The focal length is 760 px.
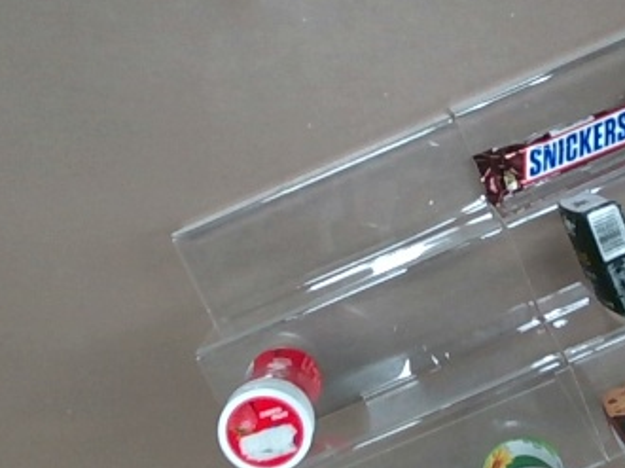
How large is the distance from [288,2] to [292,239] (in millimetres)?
176

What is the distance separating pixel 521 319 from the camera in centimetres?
57.2

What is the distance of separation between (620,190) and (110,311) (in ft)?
1.321

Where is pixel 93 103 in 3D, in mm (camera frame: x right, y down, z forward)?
(-158, -97, 589)

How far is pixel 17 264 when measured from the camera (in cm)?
61.3

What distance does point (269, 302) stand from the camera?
23.30 inches

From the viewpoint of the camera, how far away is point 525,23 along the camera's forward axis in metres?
0.545

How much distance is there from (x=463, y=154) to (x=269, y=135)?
146mm

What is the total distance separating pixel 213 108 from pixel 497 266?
9.69 inches

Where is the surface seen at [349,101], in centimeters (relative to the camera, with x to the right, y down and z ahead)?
(2.8, -10.0, 56.6)

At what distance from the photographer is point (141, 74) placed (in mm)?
582

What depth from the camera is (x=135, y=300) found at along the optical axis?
1.988 ft

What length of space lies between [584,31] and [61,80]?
0.389 m

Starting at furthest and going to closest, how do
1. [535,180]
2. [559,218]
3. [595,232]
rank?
[559,218] > [535,180] > [595,232]

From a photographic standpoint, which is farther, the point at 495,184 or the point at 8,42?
the point at 8,42

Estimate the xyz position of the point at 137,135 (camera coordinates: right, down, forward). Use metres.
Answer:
(-0.128, -0.073, 0.587)

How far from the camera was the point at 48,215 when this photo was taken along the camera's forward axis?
0.605 metres

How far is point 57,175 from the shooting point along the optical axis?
0.600 m

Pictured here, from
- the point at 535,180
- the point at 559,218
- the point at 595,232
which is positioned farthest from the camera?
the point at 559,218

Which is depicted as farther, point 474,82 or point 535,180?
point 474,82

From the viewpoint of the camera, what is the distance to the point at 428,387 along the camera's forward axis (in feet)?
1.882

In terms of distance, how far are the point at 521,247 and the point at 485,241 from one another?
0.029 m

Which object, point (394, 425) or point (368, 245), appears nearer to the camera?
point (394, 425)
